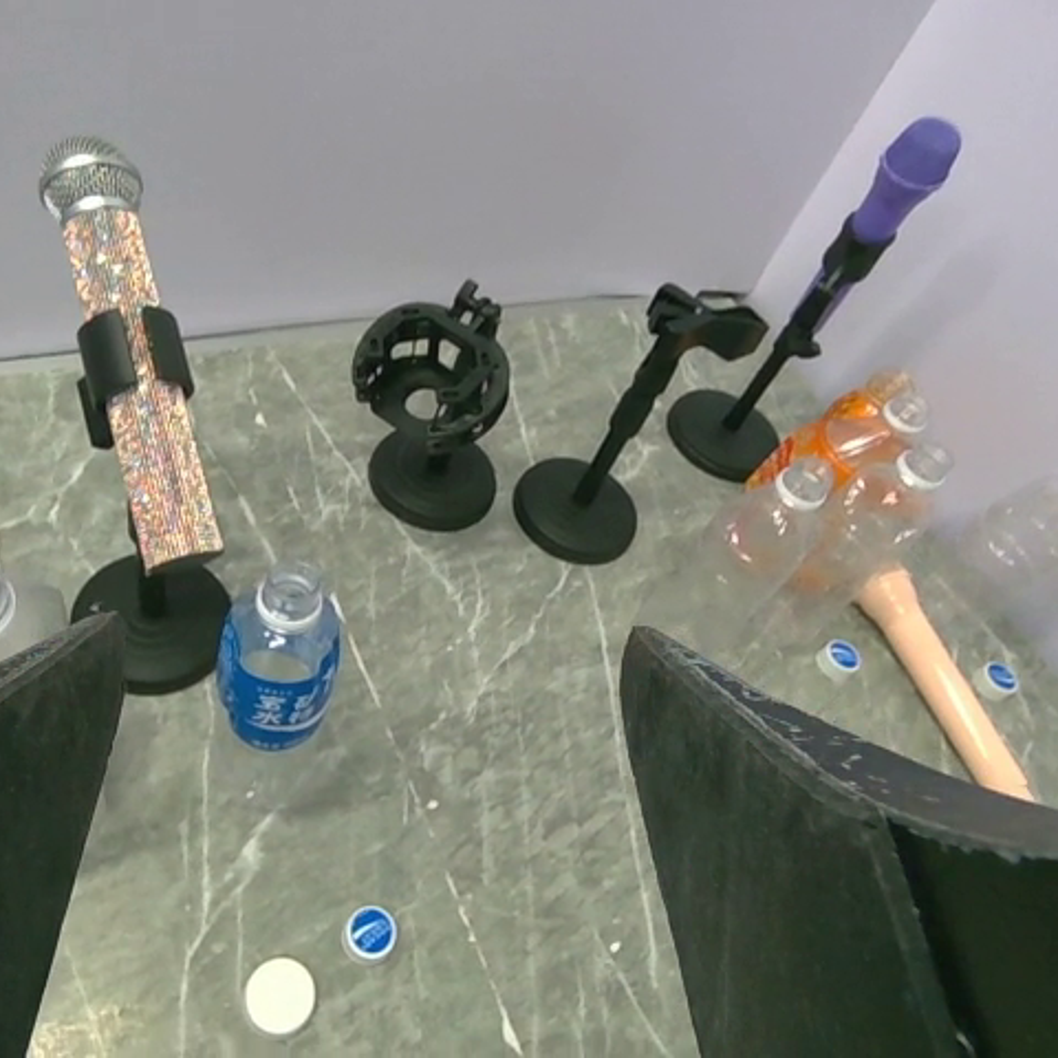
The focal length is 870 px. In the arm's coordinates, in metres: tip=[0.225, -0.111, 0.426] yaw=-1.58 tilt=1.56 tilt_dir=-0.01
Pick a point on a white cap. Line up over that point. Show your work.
White cap: at (281, 992)
Spot straight below the gripper: (228, 1036)
Gap right in the picture ≈ 0.026 m
Gap up in the picture ≈ 0.021 m
Picture right, in the arm's axes = (cos(yaw), sin(yaw)) = (cos(-1.58), sin(-1.58)) = (-0.009, -1.000)
Picture up, in the arm's axes = (-sin(yaw), cos(yaw)) = (1.000, -0.009)
Move = gap right × picture right + gap up × picture up = 0.026 × (-0.009, -1.000) + 0.021 × (1.000, -0.009) = (0.021, -0.026) m
Target = tip + move = (0.225, -0.111) + (0.021, -0.026) = (0.246, -0.137) m
Distance to move = √(0.021² + (-0.026)²) = 0.033 m
Lined up before moving (within 0.02 m)? 0.033 ≥ 0.02, so no
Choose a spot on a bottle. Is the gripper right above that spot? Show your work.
Bottle: at (281, 649)
Spot straight below the gripper: (228, 1036)
Gap right in the picture ≈ -0.004 m
Gap up in the picture ≈ 0.139 m
Picture right, in the arm's axes = (cos(yaw), sin(yaw)) = (cos(-1.58), sin(-1.58)) = (-0.009, -1.000)
Picture up, in the arm's axes = (-sin(yaw), cos(yaw)) = (1.000, -0.009)
Move = gap right × picture right + gap up × picture up = -0.004 × (-0.009, -1.000) + 0.139 × (1.000, -0.009) = (0.139, 0.003) m
Target = tip + move = (0.225, -0.111) + (0.139, 0.003) = (0.364, -0.108) m
Distance to move = √(0.139² + 0.003²) = 0.139 m
Lined up (within 0.02 m)? 0.139 ≥ 0.02, so no
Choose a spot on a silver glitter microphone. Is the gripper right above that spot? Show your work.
Silver glitter microphone: at (89, 188)
Spot straight below the gripper: (228, 1036)
Gap right in the picture ≈ -0.134 m
Gap up in the picture ≈ 0.326 m
Picture right, in the arm's axes = (cos(yaw), sin(yaw)) = (cos(-1.58), sin(-1.58)) = (-0.009, -1.000)
Picture up, in the arm's axes = (-sin(yaw), cos(yaw)) = (1.000, -0.009)
Move = gap right × picture right + gap up × picture up = -0.134 × (-0.009, -1.000) + 0.326 × (1.000, -0.009) = (0.327, 0.131) m
Target = tip + move = (0.225, -0.111) + (0.327, 0.131) = (0.552, 0.020) m
Distance to move = √(0.327² + 0.131²) = 0.352 m
Lined up (within 0.02 m)? 0.352 ≥ 0.02, so no
